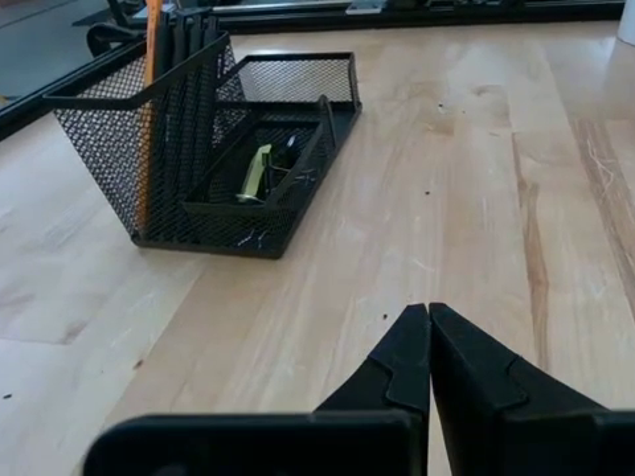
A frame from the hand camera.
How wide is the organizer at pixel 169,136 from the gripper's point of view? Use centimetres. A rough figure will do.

17cm

